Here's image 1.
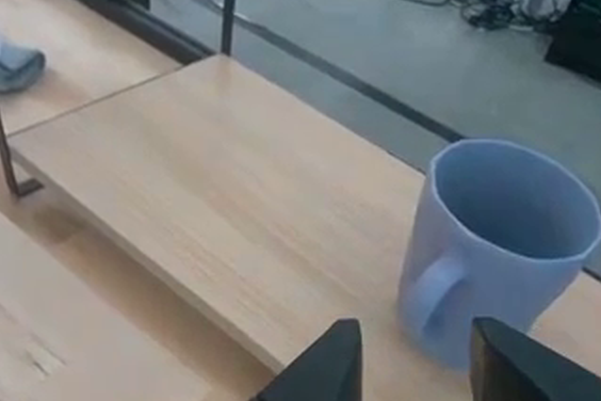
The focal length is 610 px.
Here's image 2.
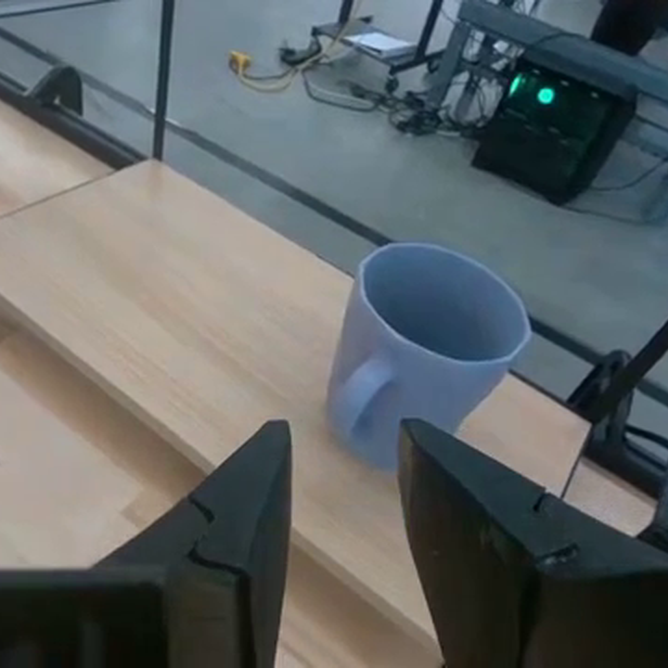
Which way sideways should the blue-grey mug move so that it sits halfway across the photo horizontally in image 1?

left

